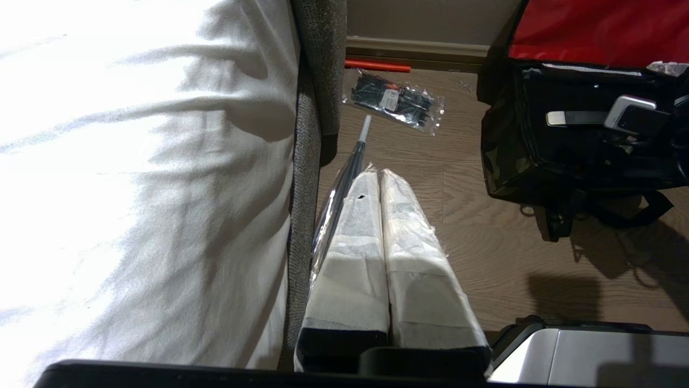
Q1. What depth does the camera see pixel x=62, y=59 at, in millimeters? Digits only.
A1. 155

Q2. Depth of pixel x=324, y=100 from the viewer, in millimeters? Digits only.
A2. 500

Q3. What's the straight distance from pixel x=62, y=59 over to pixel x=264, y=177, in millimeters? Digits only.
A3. 137

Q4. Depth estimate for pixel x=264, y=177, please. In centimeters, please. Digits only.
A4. 26.6

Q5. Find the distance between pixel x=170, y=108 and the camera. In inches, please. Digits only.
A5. 7.0

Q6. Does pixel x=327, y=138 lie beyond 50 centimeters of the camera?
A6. yes

